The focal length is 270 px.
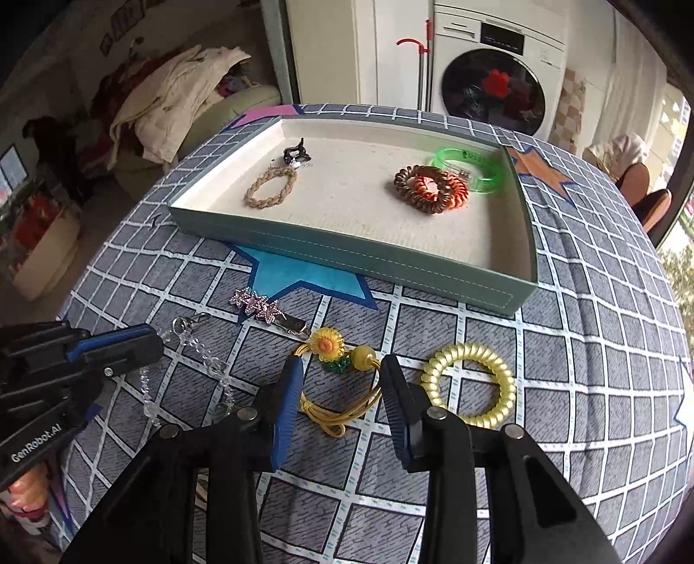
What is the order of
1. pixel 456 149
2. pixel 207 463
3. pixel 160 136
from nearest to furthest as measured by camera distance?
pixel 207 463, pixel 456 149, pixel 160 136

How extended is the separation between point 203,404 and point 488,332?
0.178 m

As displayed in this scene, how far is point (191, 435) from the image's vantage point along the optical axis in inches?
2.64

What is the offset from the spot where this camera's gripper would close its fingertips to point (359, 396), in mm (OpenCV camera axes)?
(9, 16, 3)

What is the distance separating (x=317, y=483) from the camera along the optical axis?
10.8 centimetres

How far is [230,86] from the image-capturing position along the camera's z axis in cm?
80.1

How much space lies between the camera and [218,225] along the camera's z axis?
0.615ft

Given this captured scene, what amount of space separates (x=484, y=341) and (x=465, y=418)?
50 millimetres

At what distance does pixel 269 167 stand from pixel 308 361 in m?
0.225

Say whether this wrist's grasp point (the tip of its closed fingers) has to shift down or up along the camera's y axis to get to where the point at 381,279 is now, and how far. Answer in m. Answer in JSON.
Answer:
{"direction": "up", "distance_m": 0.048}

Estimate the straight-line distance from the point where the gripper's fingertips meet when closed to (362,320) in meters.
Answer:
0.040

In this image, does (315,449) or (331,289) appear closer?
(315,449)

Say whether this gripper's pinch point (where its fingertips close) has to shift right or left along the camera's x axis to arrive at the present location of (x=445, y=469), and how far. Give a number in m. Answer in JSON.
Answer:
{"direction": "right", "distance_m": 0.026}

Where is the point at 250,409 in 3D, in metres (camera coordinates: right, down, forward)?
(-0.030, 0.037, 0.080)

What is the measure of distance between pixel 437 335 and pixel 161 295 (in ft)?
0.680

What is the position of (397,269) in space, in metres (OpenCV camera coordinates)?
(0.035, -0.016, 0.156)

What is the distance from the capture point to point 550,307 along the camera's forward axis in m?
0.151

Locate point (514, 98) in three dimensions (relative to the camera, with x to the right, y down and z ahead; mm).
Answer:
(765, -866, 730)

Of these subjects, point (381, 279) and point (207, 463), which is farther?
point (381, 279)

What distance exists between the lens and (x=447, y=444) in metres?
0.063

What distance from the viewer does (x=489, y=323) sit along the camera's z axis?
15.0 cm

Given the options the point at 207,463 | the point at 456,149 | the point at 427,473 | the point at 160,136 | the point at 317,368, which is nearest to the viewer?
the point at 207,463

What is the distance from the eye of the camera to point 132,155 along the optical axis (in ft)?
2.650

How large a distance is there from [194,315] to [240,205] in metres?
0.118

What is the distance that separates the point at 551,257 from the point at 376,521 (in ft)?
0.770

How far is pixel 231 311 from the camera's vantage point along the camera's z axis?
170mm

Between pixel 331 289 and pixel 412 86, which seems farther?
pixel 412 86
